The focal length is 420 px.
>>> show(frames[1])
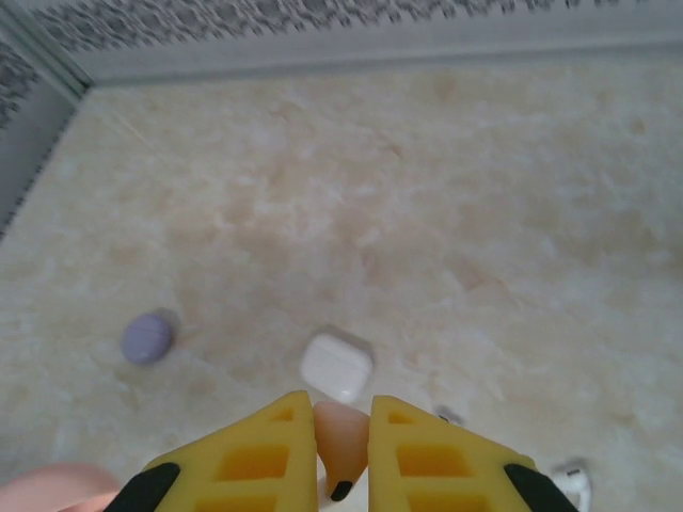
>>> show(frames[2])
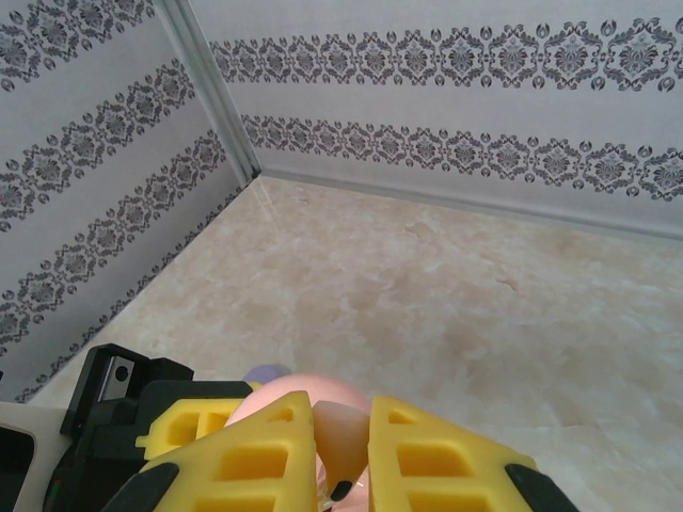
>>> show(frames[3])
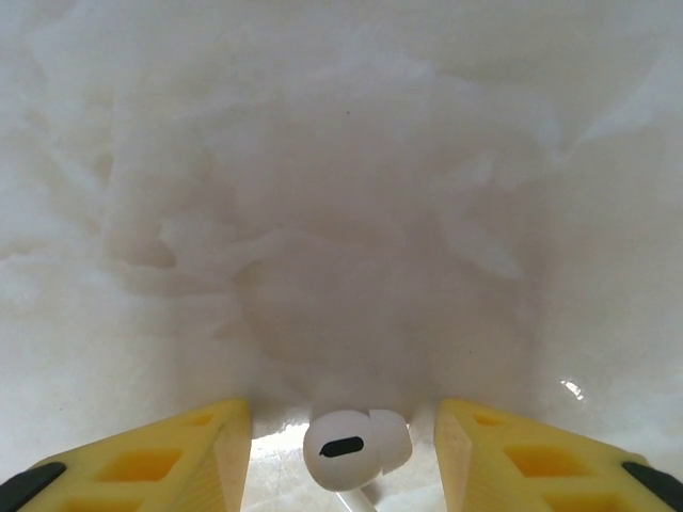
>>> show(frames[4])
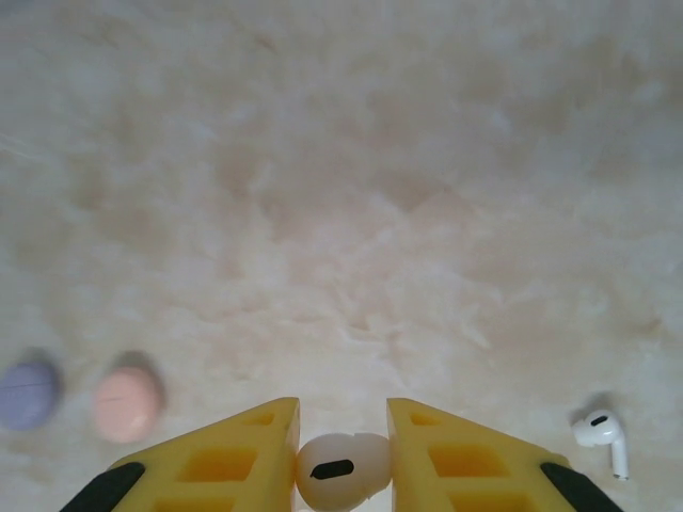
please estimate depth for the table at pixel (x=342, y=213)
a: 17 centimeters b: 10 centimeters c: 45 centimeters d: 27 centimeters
d
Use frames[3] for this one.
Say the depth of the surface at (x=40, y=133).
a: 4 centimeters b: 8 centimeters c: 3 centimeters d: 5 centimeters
b
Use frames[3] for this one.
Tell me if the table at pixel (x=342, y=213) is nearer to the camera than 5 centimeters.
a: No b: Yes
a
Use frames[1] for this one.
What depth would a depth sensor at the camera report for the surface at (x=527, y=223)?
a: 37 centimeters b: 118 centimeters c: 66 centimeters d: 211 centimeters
a
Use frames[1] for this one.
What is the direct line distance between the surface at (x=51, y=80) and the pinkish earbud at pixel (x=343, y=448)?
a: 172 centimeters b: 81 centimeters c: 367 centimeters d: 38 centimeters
b
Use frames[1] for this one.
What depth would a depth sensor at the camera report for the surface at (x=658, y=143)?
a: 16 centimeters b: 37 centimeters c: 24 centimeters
b
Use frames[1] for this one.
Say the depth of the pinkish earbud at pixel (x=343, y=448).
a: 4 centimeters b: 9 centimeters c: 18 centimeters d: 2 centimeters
b
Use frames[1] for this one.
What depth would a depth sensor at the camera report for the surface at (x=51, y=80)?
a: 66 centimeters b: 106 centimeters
a
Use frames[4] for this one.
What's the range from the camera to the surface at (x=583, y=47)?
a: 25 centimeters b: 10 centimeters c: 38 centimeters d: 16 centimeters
a
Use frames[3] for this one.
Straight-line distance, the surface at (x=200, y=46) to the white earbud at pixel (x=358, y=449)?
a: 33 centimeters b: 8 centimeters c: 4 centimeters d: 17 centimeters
b
